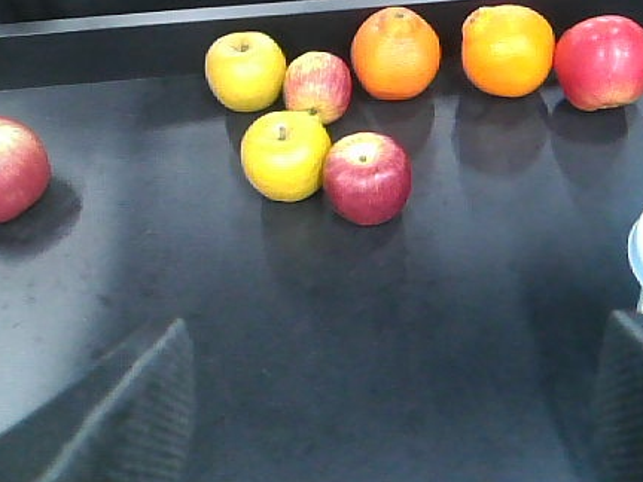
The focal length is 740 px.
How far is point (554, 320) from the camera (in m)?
0.576
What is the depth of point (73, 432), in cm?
8.3
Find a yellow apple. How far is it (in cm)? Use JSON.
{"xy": [244, 63], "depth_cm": 70.6}
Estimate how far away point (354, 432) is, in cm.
52.0
